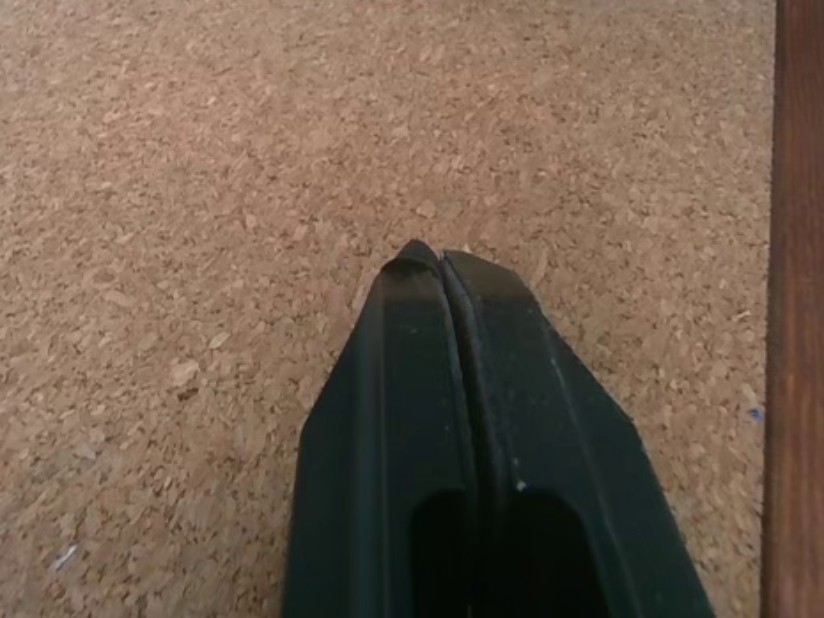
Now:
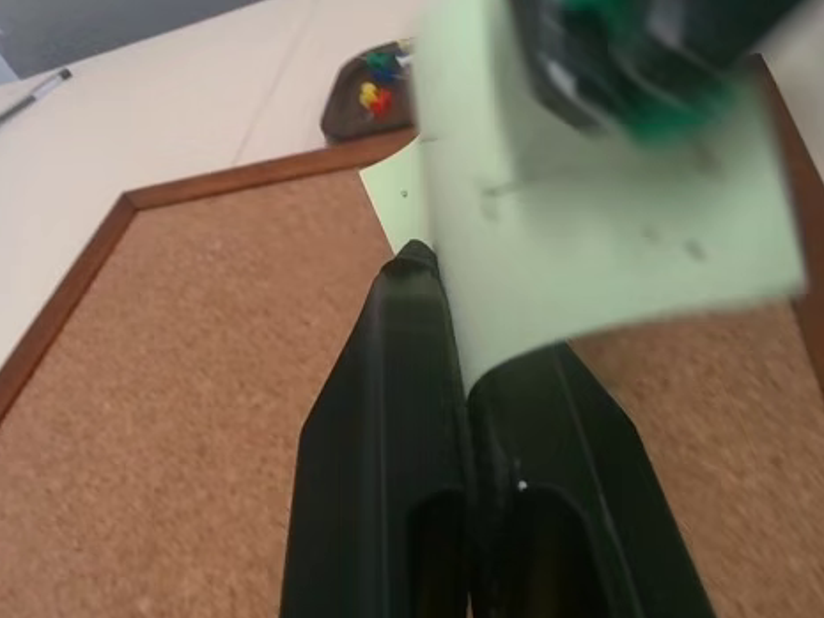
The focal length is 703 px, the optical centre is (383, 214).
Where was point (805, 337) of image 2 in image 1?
[776, 109]
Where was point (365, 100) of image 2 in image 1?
out of view
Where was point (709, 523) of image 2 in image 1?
[584, 248]
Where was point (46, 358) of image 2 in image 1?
out of view
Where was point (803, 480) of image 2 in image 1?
[712, 237]
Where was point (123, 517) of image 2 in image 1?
out of view
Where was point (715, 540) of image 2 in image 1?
[582, 265]
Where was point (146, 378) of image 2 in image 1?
out of view
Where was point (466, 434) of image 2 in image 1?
on the gripper
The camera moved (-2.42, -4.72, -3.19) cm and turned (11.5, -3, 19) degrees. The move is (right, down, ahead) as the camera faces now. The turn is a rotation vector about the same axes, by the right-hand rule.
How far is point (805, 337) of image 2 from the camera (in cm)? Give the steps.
Same point in image 1: (776, 109)
Lens distortion: small
With the camera's turn undone = (776, 109) rotated by (-11.5, 3, -19) degrees = (780, 119)
Parallax in y = 119 - 337 = -218 px
Pixels from centre = 119 - 214 = -95 px
Depth = (focal length × move down - pixels from centre × move ahead) / parallax = (703 × (-4.72) - (-95) × (-3.19)) / (-218) = (-3318.16 - 303.05) / (-218) = -3621.21 / (-218) = 16.6 cm
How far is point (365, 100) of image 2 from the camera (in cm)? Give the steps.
Same point in image 1: out of view, so can't triangulate
Estimated depth ≈ 34.2 cm
